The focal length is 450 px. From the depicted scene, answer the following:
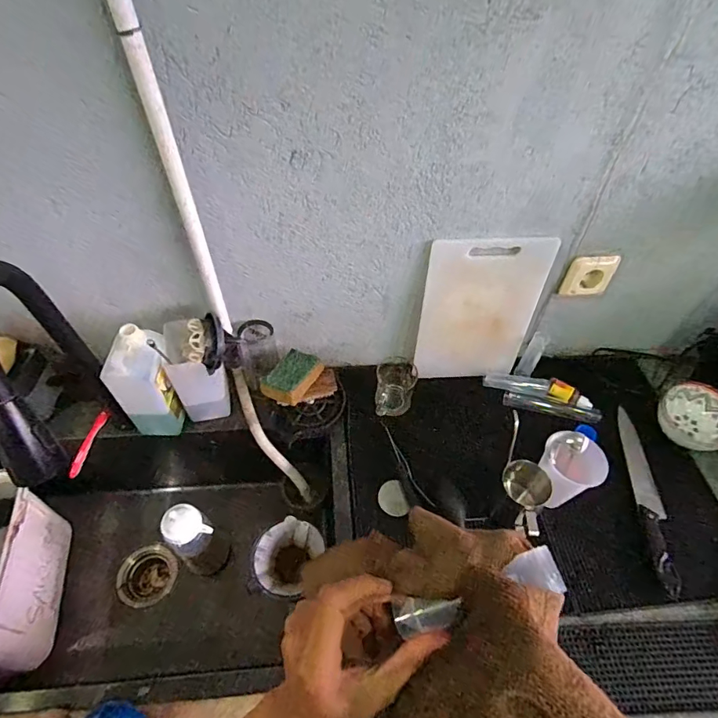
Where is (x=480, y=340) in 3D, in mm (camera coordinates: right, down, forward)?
(219, -33, 804)

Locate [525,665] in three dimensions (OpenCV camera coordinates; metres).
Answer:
(0.089, 0.164, 0.239)

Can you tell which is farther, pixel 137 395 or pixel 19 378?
pixel 19 378

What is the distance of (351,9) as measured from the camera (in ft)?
1.405

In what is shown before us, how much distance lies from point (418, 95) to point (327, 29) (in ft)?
0.384

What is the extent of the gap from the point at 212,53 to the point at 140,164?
26.4 cm

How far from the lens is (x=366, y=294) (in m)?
0.738

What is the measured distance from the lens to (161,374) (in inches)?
27.10

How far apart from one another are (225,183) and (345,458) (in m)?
0.471

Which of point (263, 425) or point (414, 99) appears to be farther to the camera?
point (263, 425)

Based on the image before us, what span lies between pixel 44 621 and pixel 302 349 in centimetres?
62.6

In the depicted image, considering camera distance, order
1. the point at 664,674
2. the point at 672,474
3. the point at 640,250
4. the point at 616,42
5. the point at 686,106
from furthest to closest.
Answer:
the point at 672,474 → the point at 640,250 → the point at 664,674 → the point at 686,106 → the point at 616,42

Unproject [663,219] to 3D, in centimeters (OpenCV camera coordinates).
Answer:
(46.3, -21.3, 67.7)

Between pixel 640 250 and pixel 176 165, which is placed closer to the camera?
pixel 176 165

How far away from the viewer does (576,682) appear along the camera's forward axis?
234 millimetres

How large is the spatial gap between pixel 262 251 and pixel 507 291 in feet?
1.295

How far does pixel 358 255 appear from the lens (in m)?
0.673

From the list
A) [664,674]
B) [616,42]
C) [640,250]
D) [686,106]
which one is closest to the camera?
[616,42]

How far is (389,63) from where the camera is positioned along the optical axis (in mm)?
469

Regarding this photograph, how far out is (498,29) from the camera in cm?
45.1

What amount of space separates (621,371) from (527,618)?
2.662ft

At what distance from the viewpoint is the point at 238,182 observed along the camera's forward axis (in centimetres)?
55.7

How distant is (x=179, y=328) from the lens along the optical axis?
27.86 inches
